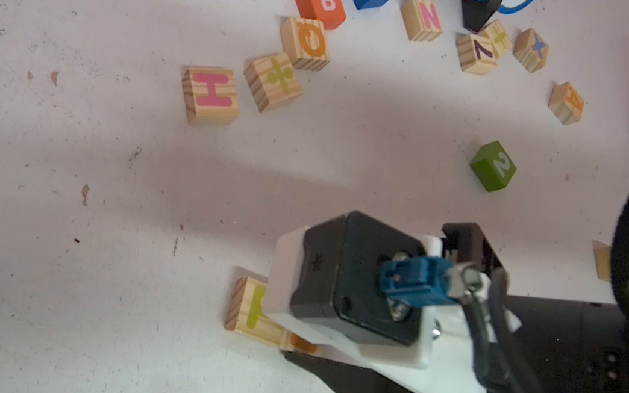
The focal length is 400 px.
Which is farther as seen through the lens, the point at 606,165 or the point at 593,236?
the point at 606,165

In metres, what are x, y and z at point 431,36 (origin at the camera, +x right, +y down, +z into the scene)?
(0.096, -0.131, 0.392)

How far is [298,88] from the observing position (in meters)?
0.28

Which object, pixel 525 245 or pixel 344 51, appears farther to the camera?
pixel 525 245

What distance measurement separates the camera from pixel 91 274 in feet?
0.61

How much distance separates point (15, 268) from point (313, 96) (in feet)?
0.72

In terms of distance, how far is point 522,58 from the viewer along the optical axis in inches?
18.98

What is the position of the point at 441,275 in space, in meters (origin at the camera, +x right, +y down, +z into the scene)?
(0.033, 0.020, 0.122)

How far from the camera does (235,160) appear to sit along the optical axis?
253 millimetres

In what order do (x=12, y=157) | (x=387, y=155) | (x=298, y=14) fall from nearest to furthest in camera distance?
(x=12, y=157)
(x=298, y=14)
(x=387, y=155)

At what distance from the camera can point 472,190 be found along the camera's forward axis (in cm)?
38.9

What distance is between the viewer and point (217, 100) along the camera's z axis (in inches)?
9.41

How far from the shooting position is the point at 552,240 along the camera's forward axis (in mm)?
441

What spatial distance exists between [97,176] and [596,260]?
0.48 m

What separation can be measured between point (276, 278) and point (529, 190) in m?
0.35

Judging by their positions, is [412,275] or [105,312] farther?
[105,312]

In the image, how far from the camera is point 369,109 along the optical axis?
33.6 centimetres

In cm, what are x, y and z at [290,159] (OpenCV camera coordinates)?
(-1.9, -2.3, 28.0)

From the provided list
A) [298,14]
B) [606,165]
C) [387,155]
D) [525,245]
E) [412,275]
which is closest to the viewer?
[412,275]

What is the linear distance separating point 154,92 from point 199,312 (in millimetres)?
125

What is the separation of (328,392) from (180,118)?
0.597 feet

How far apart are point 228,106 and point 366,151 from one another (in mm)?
121

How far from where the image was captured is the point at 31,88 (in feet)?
0.61
